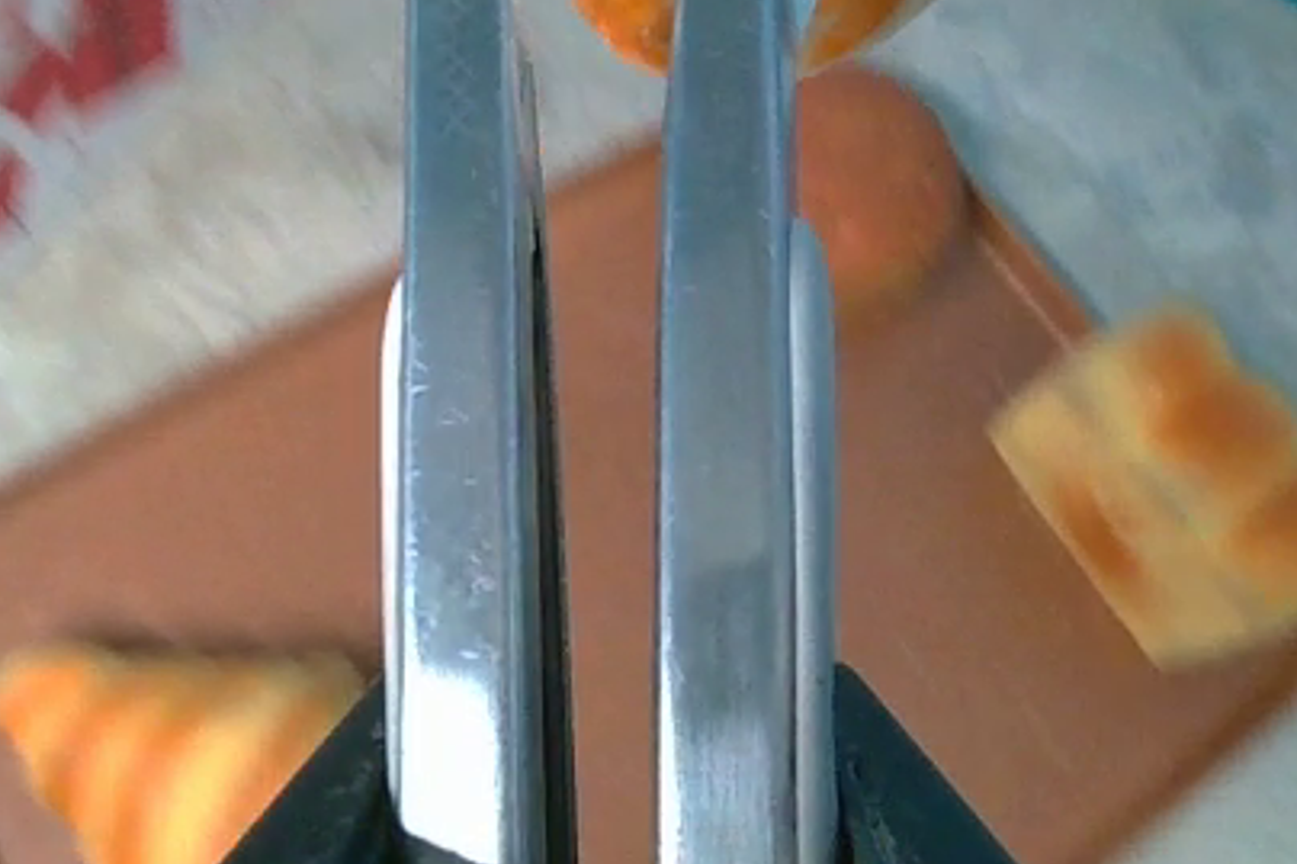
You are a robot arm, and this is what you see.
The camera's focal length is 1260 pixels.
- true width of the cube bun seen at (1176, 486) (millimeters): 93
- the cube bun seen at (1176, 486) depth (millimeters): 345
